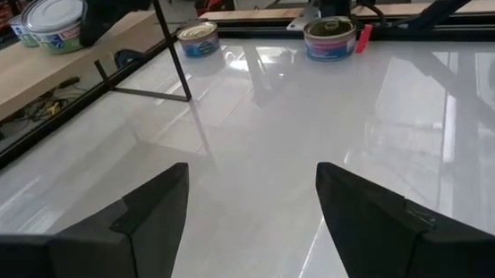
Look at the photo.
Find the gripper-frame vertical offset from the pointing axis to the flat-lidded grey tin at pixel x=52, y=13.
2.4 inches up
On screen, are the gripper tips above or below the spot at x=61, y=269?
Above
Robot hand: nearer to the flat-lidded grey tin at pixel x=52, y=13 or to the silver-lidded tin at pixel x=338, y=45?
The flat-lidded grey tin
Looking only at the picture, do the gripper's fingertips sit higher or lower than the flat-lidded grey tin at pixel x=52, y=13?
Lower
